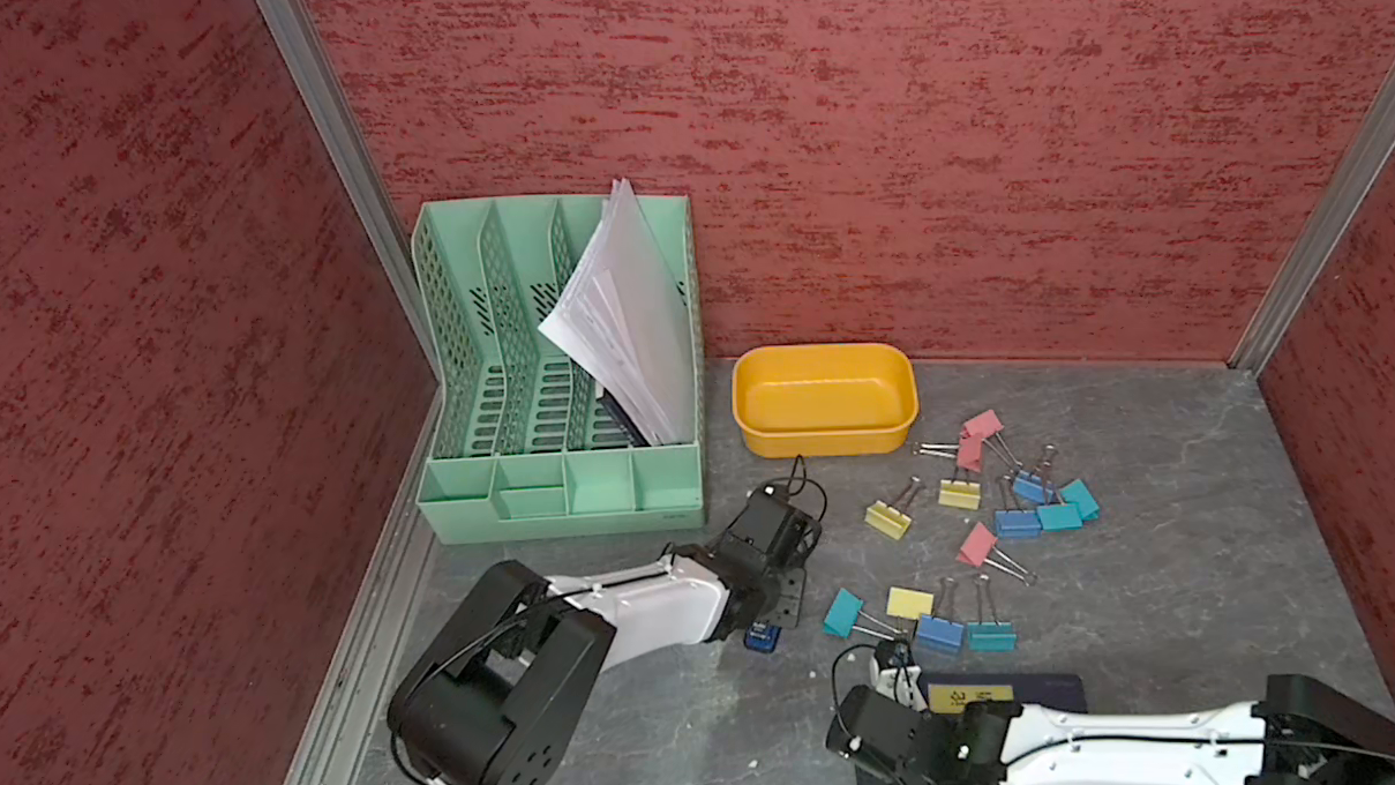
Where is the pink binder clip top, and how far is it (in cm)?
(987, 424), 113.8 cm
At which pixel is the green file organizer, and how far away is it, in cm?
(529, 441), 113.2 cm
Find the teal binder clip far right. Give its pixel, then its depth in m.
(1080, 494), 1.059 m
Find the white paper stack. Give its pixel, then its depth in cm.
(622, 306), 95.2 cm
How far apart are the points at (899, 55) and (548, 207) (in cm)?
45.5
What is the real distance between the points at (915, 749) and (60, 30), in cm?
84.4
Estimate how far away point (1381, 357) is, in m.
0.99
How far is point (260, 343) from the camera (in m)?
0.85
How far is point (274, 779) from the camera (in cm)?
89.3
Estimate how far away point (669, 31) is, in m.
0.89
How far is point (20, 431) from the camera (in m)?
0.59
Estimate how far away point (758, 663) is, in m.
0.94
